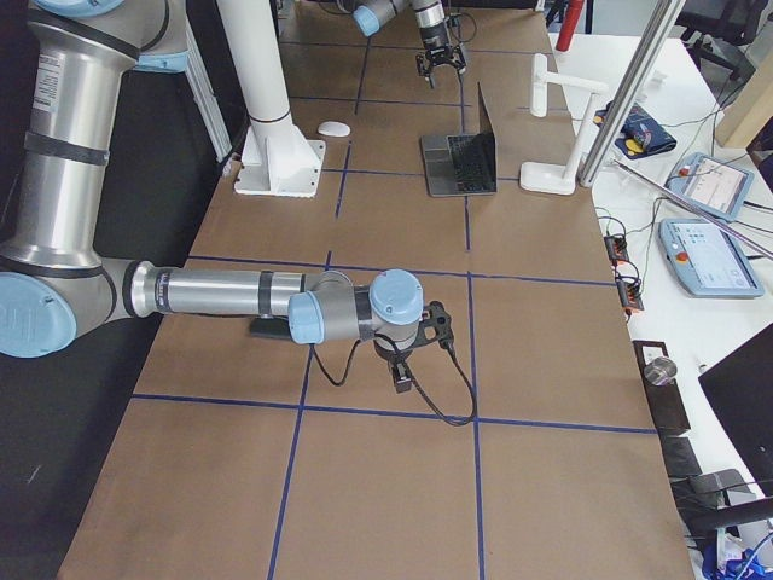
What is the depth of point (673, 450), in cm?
103.6
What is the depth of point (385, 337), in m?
0.693
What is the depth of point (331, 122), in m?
1.584
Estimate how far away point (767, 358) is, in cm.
82.8
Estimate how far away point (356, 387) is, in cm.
105.2
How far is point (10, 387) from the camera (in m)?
0.794
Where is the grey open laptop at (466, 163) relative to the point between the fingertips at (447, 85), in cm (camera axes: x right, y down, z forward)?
8.7, 19.1, 16.3
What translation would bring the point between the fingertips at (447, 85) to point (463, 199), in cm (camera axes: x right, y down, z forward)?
5.9, 33.0, 7.1
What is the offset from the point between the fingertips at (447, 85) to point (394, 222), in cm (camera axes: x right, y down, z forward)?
-15.9, 41.0, 1.5
